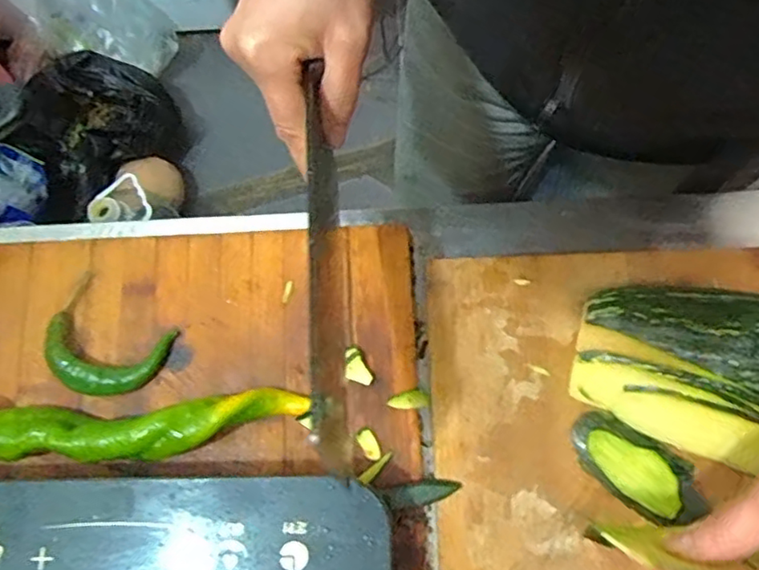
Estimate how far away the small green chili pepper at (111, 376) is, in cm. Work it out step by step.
Edges: (54, 315), (153, 378)
True size: about 7.5 cm
Size in pixels = sqrt((153 - 54)^2 + (378 - 315)^2) = 117 px
Focal length: about 630 px
Depth = focal length * true size / size in pixels = 630 * 7.5 / 117 = 40.4 cm
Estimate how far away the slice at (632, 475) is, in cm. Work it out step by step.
Edges: (572, 424), (706, 514)
True size: about 9.4 cm
Size in pixels = sqrt((706 - 572)^2 + (514 - 424)^2) = 161 px
Depth = focal length * true size / size in pixels = 630 * 9.4 / 161 = 36.8 cm
